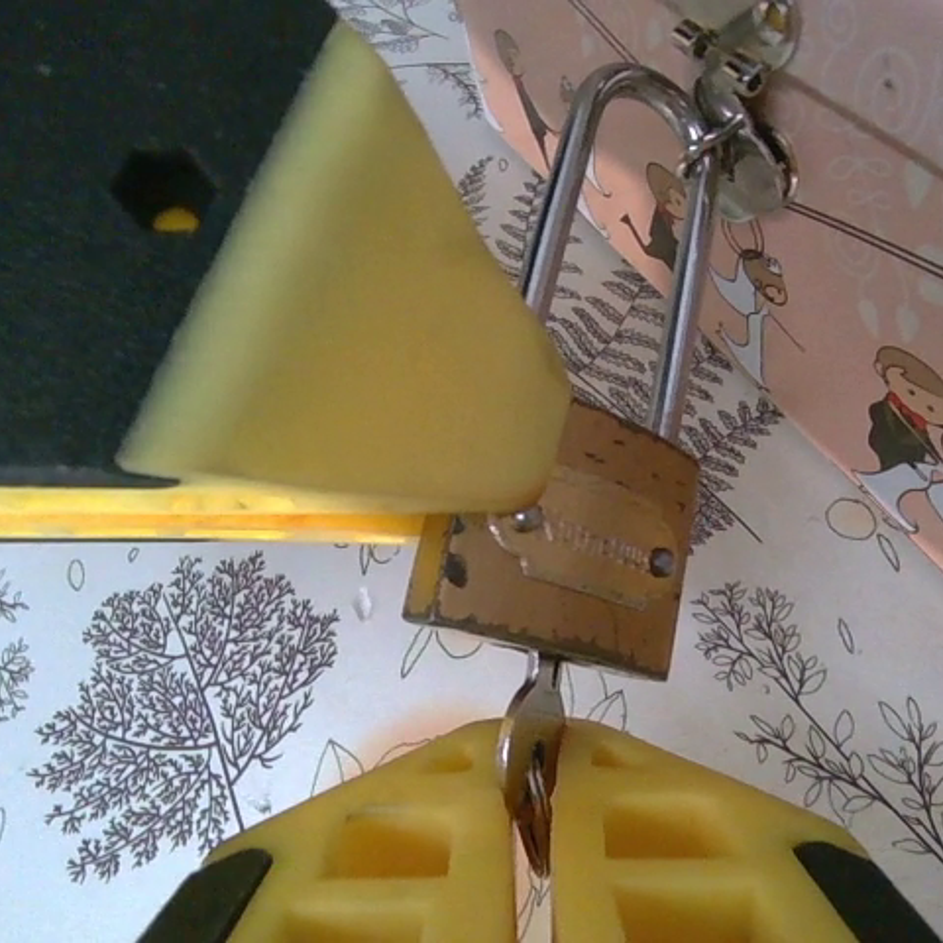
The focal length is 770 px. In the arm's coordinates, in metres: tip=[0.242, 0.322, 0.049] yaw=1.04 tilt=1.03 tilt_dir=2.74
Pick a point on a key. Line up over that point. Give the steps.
Key: at (529, 731)
Going straight down, the gripper lands at: (574, 808)
Offset right in the picture ≈ 0.003 m
Offset up in the picture ≈ 0.001 m
Picture right, in the arm's axes = (cos(yaw), sin(yaw)) = (cos(1.04), sin(1.04)) = (0.506, 0.862)
Picture up, in the arm's axes = (-sin(yaw), cos(yaw)) = (-0.862, 0.506)
Move = offset right × picture right + offset up × picture up = 0.003 × (0.506, 0.862) + 0.001 × (-0.862, 0.506) = (0.001, 0.003) m
Goal = tip + move = (0.242, 0.322) + (0.001, 0.003) = (0.243, 0.325) m
Distance to move = √(0.001² + 0.003²) = 0.003 m
Lined up before moving (within 0.02 m)? 0.003 < 0.02, so yes
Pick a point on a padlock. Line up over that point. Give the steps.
Padlock: at (564, 541)
Going straight down, the gripper lands at: (574, 808)
Offset right in the picture ≈ 0.010 m
Offset up in the picture ≈ 0.014 m
Picture right, in the arm's axes = (cos(yaw), sin(yaw)) = (cos(1.04), sin(1.04)) = (0.506, 0.862)
Picture up, in the arm's axes = (-sin(yaw), cos(yaw)) = (-0.862, 0.506)
Move = offset right × picture right + offset up × picture up = 0.010 × (0.506, 0.862) + 0.014 × (-0.862, 0.506) = (-0.007, 0.016) m
Goal = tip + move = (0.242, 0.322) + (-0.007, 0.016) = (0.235, 0.338) m
Distance to move = √((-0.007)² + 0.016²) = 0.017 m
Lined up before moving (within 0.02 m)? 0.017 < 0.02, so yes
